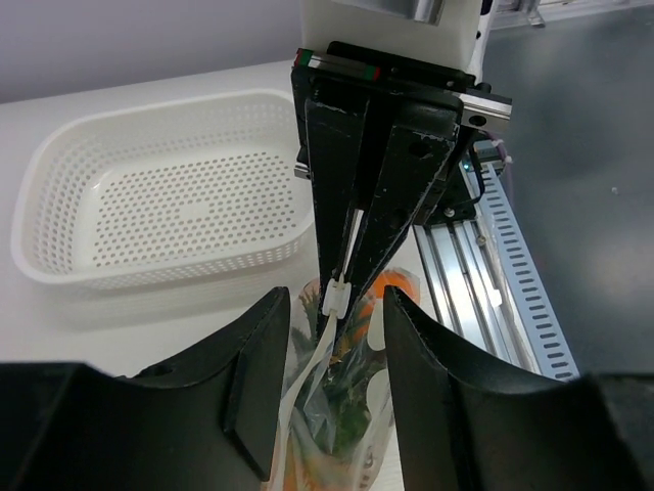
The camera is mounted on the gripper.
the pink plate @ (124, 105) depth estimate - not found
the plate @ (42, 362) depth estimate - not in view
the spot at (314, 158) depth value - 153 millimetres
